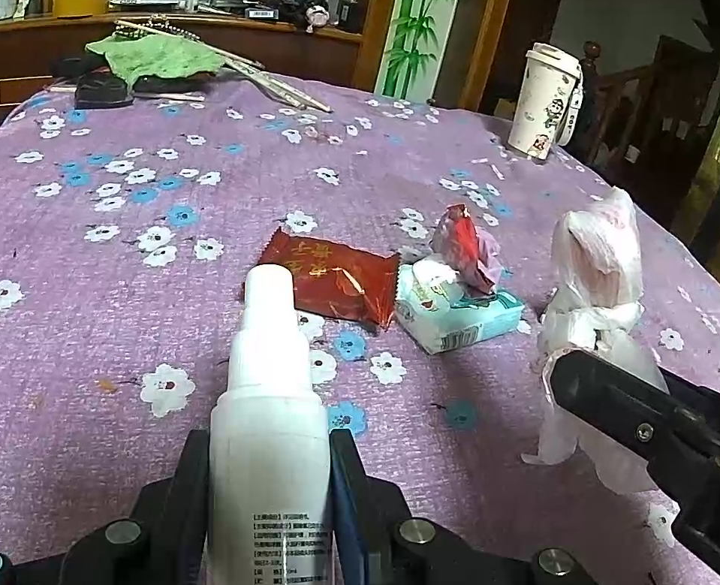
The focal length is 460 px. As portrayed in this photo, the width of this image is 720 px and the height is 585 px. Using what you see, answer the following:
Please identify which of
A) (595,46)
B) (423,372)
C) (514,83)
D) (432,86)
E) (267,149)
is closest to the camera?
(423,372)

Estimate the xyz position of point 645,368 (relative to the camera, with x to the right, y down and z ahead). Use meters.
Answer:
(0.100, 0.023, 0.135)

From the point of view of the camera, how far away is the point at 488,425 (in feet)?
0.69

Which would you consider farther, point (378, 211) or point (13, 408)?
point (378, 211)

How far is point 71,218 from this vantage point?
25.0cm

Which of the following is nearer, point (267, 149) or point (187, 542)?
point (187, 542)

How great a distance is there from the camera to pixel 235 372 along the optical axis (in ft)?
0.36

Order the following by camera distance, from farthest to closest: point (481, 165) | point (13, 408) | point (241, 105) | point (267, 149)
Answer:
point (481, 165)
point (241, 105)
point (267, 149)
point (13, 408)

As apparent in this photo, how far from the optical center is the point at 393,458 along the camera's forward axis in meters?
0.18

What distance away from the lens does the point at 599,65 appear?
2814mm

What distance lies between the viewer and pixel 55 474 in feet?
0.42

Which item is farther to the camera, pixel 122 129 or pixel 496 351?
pixel 122 129

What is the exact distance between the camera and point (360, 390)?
0.677 feet

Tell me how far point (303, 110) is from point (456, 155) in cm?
20.0

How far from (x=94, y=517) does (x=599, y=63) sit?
3949 mm

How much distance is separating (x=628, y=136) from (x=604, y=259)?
11.346 feet

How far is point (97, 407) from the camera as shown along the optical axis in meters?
0.16

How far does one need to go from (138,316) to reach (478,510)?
0.580 ft

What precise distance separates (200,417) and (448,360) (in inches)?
5.16

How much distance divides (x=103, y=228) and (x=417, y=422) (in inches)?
8.37

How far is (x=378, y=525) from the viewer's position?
0.08 meters

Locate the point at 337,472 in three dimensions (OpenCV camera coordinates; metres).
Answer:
(-0.004, 0.041, 0.100)

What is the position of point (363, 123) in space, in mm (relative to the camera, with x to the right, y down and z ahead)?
(10, -213, 560)
